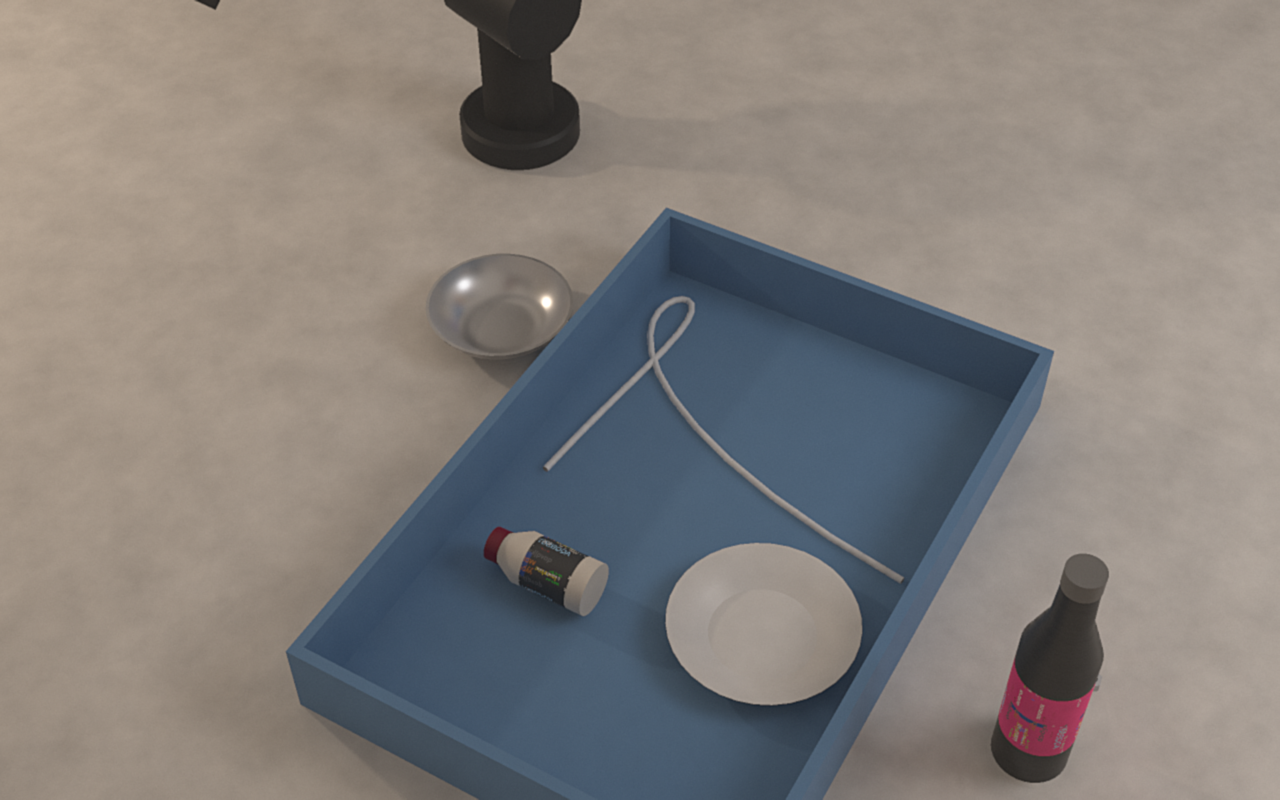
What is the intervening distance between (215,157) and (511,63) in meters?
0.35

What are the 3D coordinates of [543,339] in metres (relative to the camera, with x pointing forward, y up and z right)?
(1.593, 0.058, -0.093)

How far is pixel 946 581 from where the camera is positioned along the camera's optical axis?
1.41m

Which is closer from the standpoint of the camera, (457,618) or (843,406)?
(457,618)

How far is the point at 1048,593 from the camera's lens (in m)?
1.40

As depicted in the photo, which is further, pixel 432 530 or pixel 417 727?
pixel 432 530

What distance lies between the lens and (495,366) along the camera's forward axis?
1.58 metres

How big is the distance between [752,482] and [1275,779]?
0.49 metres

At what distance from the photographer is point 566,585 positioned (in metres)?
1.36

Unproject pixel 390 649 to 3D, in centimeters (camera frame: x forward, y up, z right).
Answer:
(136.1, -20.5, -20.5)

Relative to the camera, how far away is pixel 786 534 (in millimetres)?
1441

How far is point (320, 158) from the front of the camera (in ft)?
5.90

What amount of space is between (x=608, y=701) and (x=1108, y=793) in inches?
15.48

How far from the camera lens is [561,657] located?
1.35 meters

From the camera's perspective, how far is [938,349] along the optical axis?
5.087ft

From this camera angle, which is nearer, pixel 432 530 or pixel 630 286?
pixel 432 530

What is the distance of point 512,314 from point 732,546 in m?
0.37

